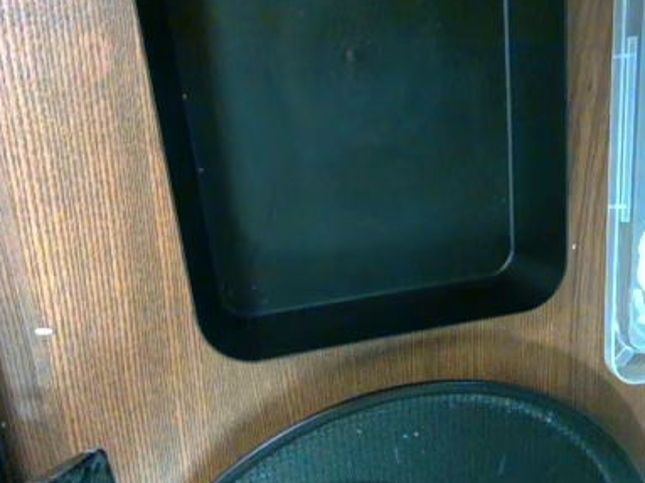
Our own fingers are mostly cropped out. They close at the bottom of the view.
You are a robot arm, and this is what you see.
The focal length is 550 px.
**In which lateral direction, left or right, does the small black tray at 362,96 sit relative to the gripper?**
Left for the small black tray at 362,96.

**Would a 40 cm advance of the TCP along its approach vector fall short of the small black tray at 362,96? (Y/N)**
N

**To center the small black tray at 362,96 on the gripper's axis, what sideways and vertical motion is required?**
You'd move 1.2 cm left and 3.5 cm up.

